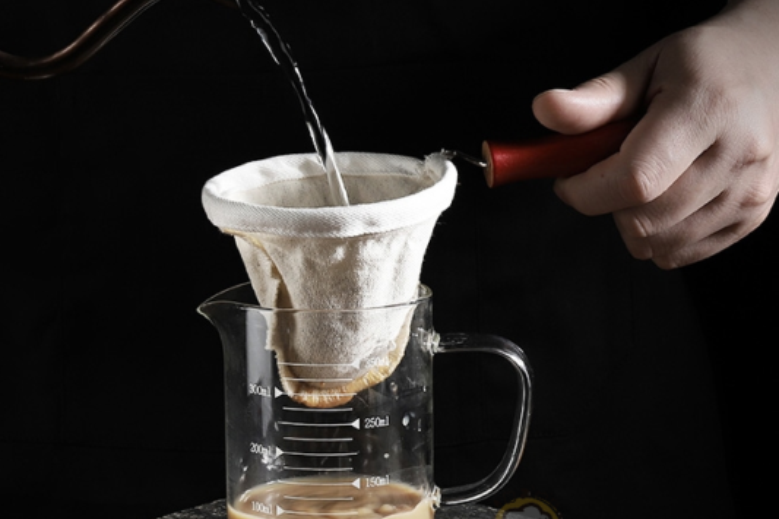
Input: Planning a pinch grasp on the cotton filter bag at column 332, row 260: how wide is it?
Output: 4.0 in
